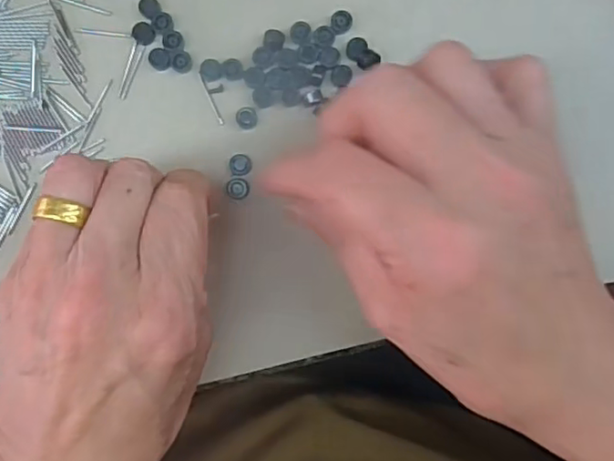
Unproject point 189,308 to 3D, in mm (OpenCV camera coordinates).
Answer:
(-37, 24, 189)

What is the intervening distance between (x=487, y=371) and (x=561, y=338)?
0.94 inches

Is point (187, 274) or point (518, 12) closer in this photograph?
point (187, 274)

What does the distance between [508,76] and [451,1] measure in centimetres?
7.7

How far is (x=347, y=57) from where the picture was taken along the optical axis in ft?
0.819

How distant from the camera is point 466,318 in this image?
0.172 metres

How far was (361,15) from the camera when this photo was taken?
0.819ft

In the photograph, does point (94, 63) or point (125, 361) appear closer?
point (125, 361)

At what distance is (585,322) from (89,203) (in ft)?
0.524

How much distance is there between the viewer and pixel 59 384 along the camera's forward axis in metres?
0.187

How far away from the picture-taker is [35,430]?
0.196 metres

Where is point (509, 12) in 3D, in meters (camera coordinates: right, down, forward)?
(0.084, -0.092, 0.252)

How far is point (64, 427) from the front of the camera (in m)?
0.195

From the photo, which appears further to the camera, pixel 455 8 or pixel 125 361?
pixel 455 8

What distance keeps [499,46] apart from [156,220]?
0.160 metres

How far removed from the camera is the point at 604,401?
194 mm

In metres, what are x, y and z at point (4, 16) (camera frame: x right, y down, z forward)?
(-0.132, -0.093, 0.246)

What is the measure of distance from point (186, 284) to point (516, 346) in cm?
9.9

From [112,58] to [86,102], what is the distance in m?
0.022

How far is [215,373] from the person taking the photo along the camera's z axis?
0.258m

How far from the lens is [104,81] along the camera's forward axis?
251 millimetres
